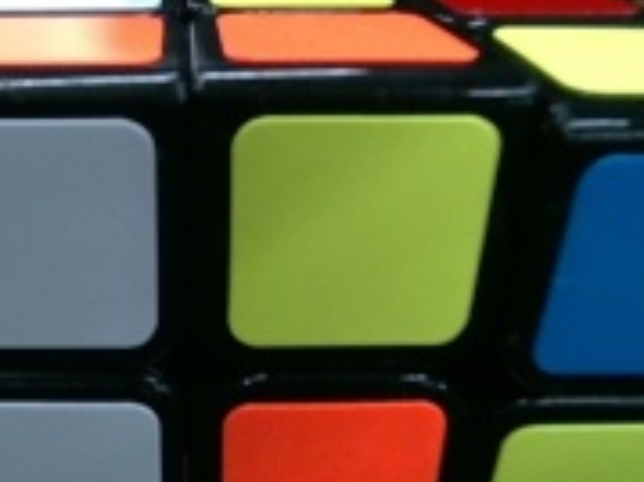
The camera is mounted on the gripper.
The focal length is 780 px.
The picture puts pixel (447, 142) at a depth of 5 cm.
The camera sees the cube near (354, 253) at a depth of 6 cm.
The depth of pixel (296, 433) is 6 cm.
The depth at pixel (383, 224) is 6 cm.
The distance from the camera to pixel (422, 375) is 6 cm.
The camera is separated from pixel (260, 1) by 7 cm.
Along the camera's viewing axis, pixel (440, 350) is 6 cm out.
